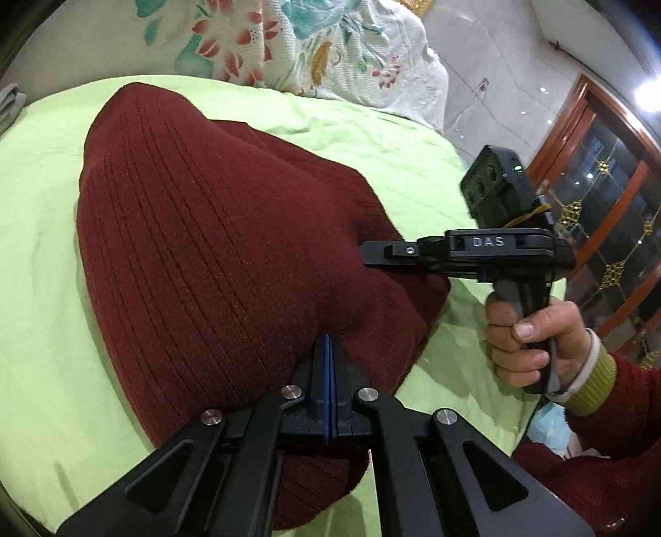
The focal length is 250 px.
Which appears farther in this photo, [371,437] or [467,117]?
[467,117]

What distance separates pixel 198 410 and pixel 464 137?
1.786 m

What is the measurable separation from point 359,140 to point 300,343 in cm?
43.4

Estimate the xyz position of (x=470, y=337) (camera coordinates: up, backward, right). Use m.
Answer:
(-0.062, -0.231, 0.152)

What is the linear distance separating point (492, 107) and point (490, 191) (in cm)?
165.1

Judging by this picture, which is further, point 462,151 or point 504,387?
point 462,151

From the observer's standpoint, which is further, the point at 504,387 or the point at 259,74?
the point at 259,74

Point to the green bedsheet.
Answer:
[37, 269]

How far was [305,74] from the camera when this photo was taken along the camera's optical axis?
427mm

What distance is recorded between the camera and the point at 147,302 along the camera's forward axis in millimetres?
73

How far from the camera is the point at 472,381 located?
199 millimetres

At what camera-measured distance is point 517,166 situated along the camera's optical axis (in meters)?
0.143

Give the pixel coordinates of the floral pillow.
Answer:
(289, 41)

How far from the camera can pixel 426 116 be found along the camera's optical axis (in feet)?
2.351

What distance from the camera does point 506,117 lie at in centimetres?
113.8

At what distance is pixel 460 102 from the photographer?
1.055 m

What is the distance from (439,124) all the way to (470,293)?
828 millimetres

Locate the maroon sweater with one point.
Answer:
[215, 248]

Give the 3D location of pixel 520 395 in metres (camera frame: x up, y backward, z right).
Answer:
(-0.134, -0.204, 0.222)

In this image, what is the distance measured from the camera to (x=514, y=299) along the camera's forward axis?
0.157 m
